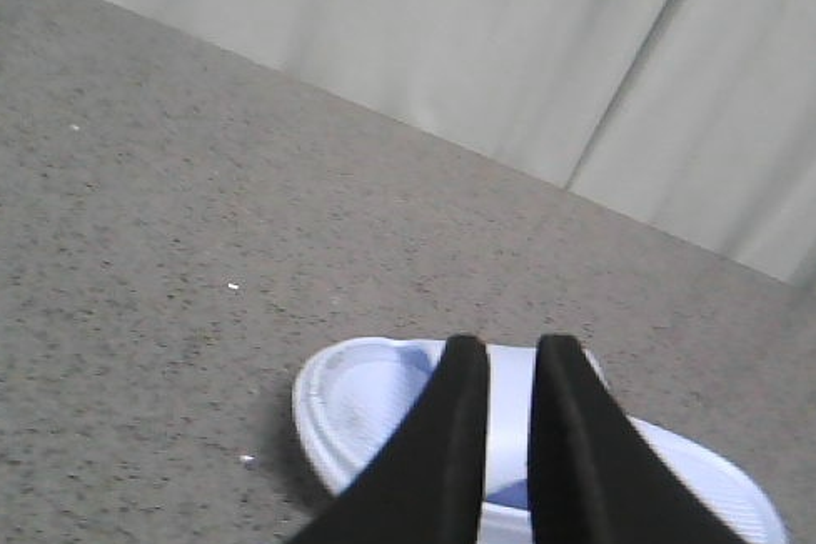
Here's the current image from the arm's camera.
Input: lateral offset of the slipper at pixel (x=356, y=389) from the gripper fingers?
Output: That's 6 centimeters left.
Input: Compute the distance along the gripper's forward axis from the finger tips to the slipper at pixel (x=356, y=389).
Output: 18 centimeters along the approach axis.
